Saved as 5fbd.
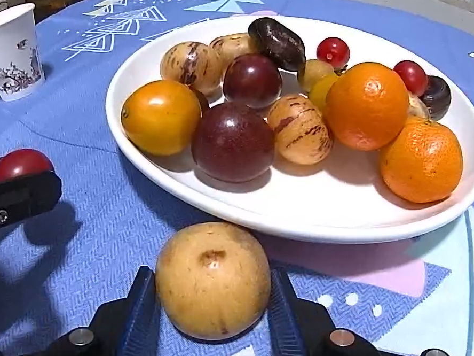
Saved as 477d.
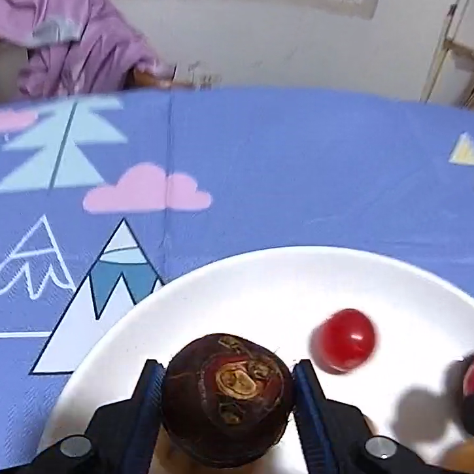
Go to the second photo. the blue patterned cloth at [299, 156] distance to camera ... 0.316 meters
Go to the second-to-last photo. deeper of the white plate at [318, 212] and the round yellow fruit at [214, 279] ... the white plate
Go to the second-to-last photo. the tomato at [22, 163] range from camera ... 0.129 meters
